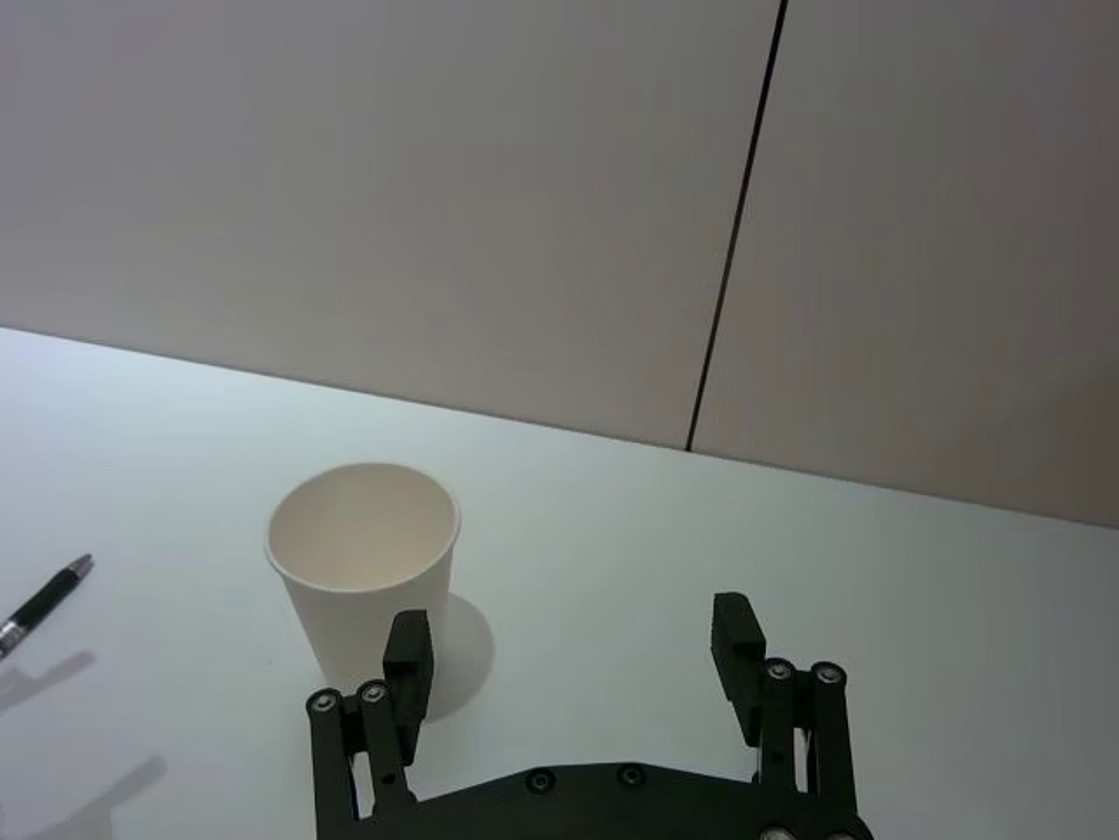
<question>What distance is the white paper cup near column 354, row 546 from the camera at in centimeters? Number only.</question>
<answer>36.4</answer>
